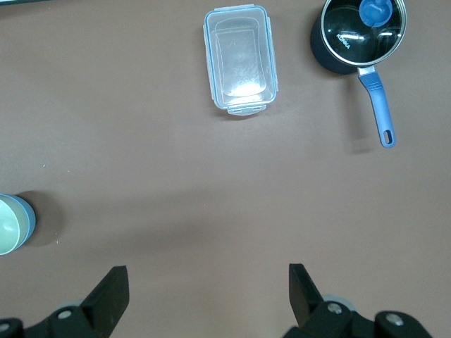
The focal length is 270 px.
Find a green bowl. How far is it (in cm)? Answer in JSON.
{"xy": [5, 227], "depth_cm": 60.0}
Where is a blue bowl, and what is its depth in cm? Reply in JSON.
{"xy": [29, 222], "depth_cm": 61.1}
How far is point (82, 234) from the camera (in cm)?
65.8
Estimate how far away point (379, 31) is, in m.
0.548
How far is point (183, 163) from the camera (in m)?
0.645
